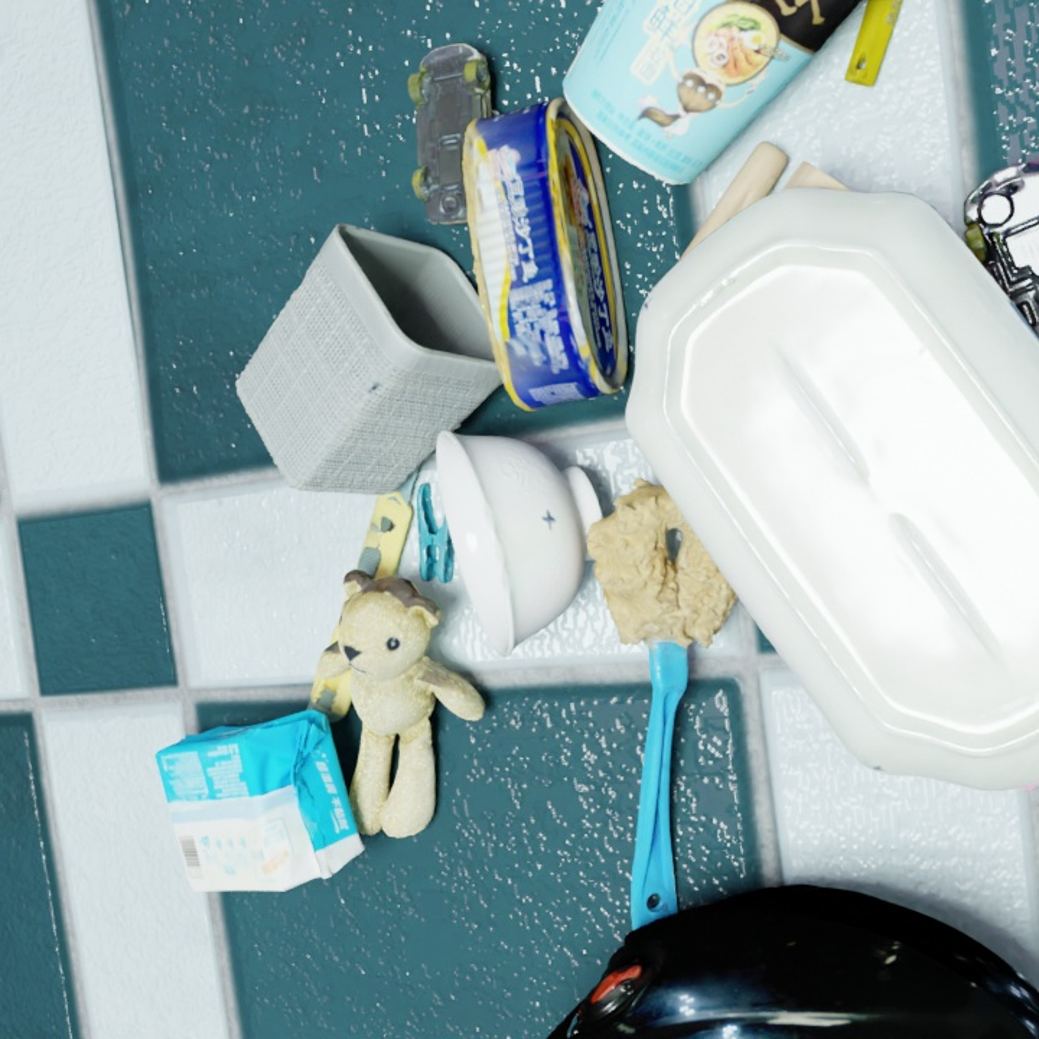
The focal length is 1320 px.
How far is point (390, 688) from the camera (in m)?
0.69
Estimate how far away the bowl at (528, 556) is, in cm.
67.2
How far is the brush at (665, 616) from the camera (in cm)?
66.3
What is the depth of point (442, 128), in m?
0.68
